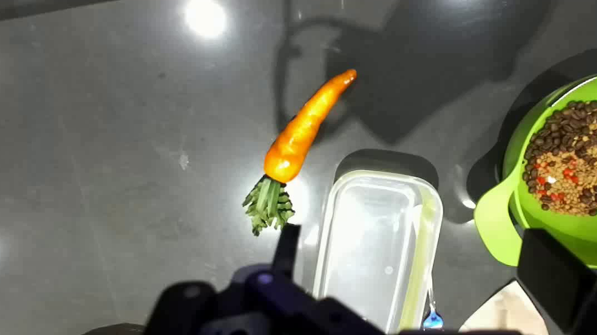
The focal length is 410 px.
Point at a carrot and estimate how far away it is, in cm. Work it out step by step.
Pixel: (267, 201)
Edge pixels: (255, 235), (330, 79)
Apparent size = √((330 − 255)² + (235 − 79)²) = 173 px
Actual size ≈ 19.2 cm
Depth = focal length × actual size ÷ apparent size = 410 × 19.2 ÷ 173 = 45.5 cm
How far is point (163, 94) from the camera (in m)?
0.434
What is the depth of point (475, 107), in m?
0.447
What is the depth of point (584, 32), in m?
0.434
